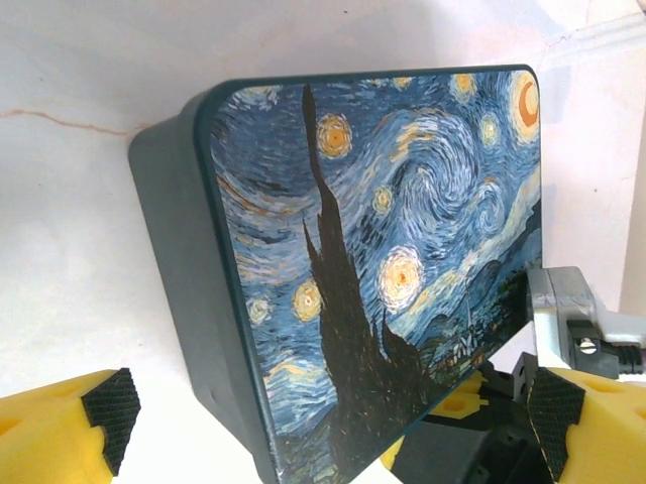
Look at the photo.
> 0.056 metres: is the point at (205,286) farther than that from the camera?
yes
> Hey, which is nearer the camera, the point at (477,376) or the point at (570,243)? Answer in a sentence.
The nearer one is the point at (477,376).
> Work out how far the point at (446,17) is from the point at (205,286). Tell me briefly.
~0.248 metres
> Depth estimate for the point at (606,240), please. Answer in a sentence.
I'd say 0.508 metres.
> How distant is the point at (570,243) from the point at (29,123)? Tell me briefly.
Approximately 0.479 metres.
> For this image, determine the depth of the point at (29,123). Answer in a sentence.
Its depth is about 0.129 metres.
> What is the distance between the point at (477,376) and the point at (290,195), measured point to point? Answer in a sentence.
That's roughly 0.163 metres.
